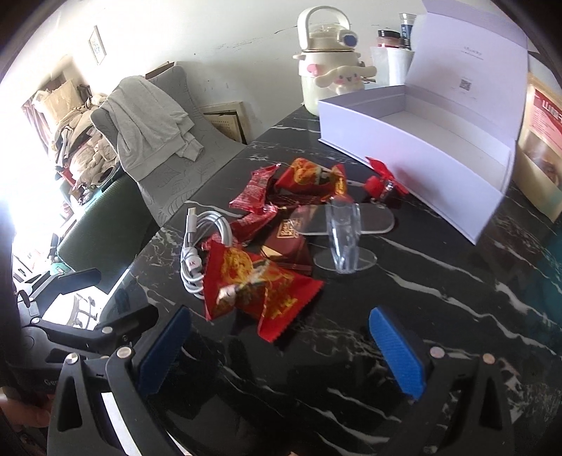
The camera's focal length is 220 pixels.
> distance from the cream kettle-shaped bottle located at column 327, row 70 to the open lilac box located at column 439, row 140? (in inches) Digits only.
7.5
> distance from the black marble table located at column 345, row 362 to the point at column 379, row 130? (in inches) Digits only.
7.8
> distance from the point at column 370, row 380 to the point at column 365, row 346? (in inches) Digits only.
0.9
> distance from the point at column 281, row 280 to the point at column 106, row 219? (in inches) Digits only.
35.1
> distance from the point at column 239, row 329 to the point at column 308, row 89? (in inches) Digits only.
12.9
